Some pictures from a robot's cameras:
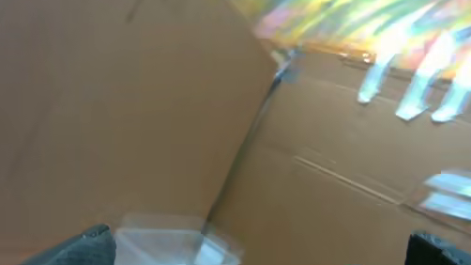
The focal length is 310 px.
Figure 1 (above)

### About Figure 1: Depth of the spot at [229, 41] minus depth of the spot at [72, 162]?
~8.6 inches

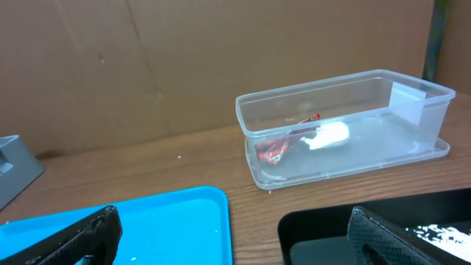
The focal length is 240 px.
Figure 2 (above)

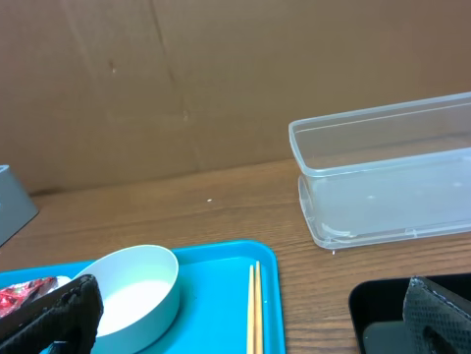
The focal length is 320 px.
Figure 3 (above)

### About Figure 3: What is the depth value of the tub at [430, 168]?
~12.6 inches

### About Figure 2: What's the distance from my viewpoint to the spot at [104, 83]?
~22.7 inches

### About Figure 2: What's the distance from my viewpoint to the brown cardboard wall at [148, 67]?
~22.2 inches

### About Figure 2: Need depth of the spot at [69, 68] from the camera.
~21.9 inches

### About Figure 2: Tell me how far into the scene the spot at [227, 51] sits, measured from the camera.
~21.9 inches

